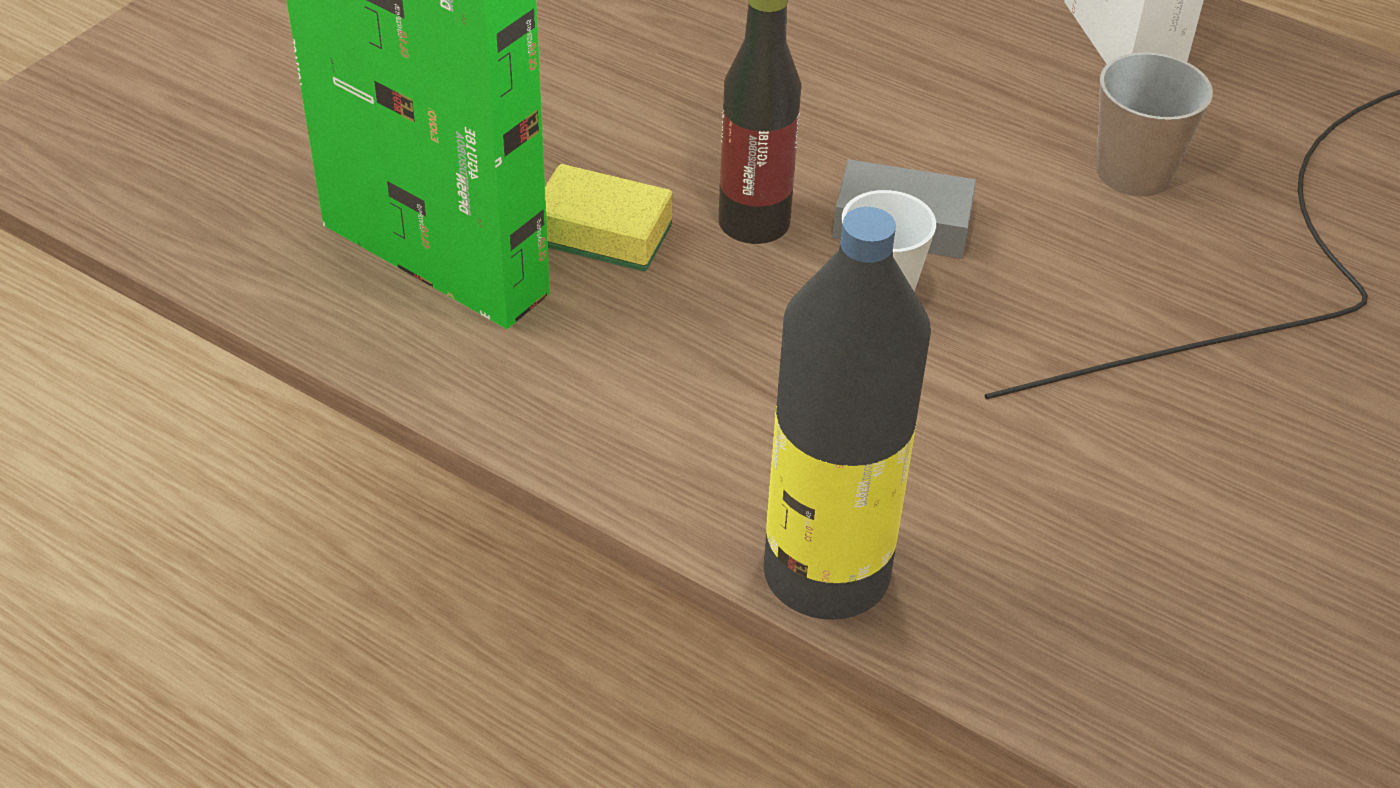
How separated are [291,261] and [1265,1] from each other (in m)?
2.034

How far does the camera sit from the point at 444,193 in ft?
4.395

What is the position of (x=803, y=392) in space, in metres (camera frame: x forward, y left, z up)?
(1.072, -0.062, 0.001)

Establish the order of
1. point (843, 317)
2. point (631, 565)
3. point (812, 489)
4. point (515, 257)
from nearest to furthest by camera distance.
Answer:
point (843, 317) → point (812, 489) → point (631, 565) → point (515, 257)

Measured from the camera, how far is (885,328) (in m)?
1.037

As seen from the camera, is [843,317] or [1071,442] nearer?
[843,317]

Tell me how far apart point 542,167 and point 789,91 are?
0.201 metres

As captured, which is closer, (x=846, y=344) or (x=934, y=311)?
(x=846, y=344)

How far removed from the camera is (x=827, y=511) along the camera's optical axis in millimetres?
1132

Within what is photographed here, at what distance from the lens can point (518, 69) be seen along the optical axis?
1249mm

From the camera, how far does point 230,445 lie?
7.273 feet

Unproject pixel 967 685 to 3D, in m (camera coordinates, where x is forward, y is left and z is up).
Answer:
(1.176, -0.175, -0.190)

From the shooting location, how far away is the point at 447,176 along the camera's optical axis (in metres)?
1.324

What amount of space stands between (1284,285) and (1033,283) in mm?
204

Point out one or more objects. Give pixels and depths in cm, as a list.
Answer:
- sponge (606, 217): 143.6 cm

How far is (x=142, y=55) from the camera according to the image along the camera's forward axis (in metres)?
1.632

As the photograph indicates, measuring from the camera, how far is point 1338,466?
4.329ft

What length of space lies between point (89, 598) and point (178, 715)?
204 millimetres
